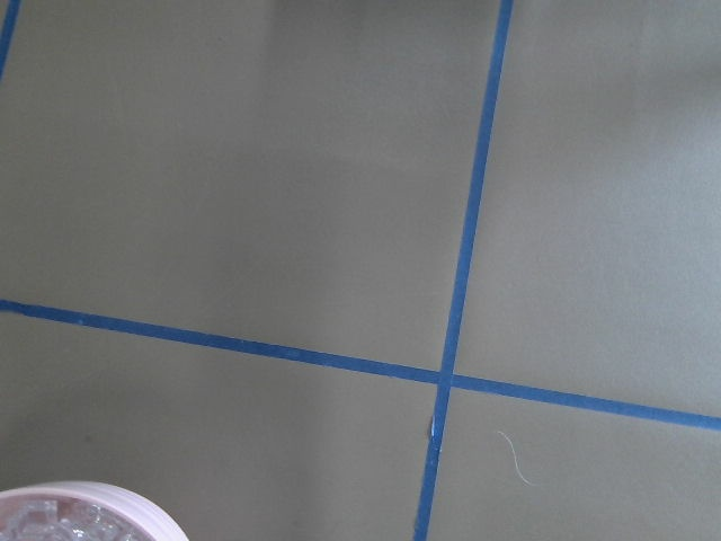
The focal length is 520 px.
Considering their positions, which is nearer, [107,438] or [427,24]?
[107,438]

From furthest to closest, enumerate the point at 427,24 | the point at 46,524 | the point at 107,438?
1. the point at 427,24
2. the point at 107,438
3. the point at 46,524

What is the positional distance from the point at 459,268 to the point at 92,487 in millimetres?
291

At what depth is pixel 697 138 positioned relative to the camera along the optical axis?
1.380 feet

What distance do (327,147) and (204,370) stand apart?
20.0 cm

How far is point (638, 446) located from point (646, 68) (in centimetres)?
30.3

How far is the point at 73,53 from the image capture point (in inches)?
16.58

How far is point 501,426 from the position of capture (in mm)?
401

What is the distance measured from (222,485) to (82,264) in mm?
203

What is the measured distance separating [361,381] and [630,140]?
0.950ft

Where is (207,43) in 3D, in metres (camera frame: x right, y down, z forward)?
(-0.125, -0.183, 0.423)

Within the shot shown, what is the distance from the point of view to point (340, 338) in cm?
40.5

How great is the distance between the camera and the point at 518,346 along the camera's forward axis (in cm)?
40.6

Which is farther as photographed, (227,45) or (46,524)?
(227,45)

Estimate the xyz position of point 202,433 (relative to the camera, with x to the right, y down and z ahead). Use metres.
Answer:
(-0.122, 0.126, 0.399)

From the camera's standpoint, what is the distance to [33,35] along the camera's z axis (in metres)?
0.42

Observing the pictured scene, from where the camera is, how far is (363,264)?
41.0 cm

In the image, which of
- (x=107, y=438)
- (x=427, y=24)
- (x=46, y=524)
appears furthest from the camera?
(x=427, y=24)

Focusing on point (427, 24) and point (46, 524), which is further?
point (427, 24)

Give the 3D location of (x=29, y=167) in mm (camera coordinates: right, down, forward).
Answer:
(-264, -81, 413)

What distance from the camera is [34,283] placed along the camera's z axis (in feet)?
1.33

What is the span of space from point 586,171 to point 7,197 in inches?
18.15

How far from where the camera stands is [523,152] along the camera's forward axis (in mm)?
418
